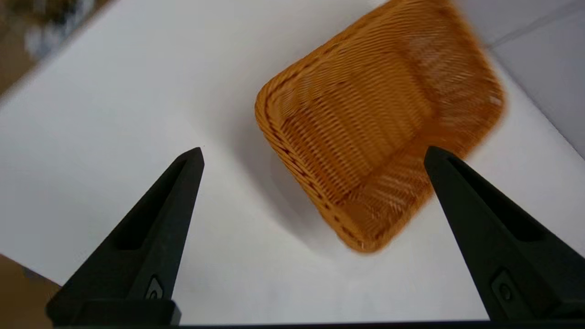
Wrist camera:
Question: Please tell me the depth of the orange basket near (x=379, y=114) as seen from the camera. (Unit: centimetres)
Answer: 40.8 cm

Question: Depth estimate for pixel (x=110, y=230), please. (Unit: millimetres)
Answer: 288 mm

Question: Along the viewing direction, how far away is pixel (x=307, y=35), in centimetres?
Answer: 38.3 cm

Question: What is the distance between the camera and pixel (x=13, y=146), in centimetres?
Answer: 26.6 cm

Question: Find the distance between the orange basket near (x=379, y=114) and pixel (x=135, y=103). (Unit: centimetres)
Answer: 30.0 cm

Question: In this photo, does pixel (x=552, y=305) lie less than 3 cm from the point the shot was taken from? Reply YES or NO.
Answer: NO

